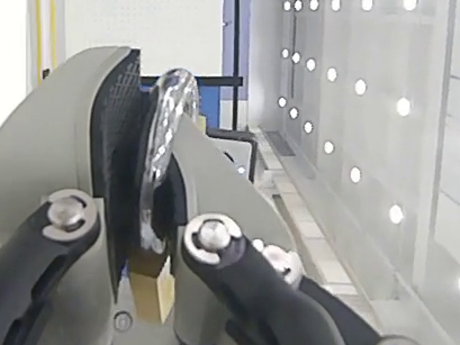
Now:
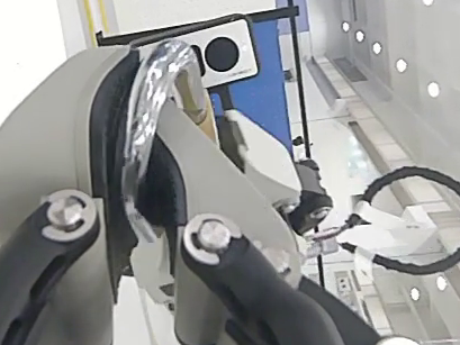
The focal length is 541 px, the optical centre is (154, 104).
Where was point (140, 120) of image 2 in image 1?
moved
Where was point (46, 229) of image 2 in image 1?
on the gripper
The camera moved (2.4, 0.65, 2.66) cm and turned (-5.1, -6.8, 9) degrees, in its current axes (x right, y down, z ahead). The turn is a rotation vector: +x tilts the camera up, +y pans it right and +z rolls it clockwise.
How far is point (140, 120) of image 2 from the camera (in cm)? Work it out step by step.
Match in image 1: it moved, so can't triangulate
Estimated depth ~ 11.9 cm
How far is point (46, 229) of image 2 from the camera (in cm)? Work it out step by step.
Match in image 1: it moves with the camera, so can't triangulate
Estimated depth ~ 9.2 cm
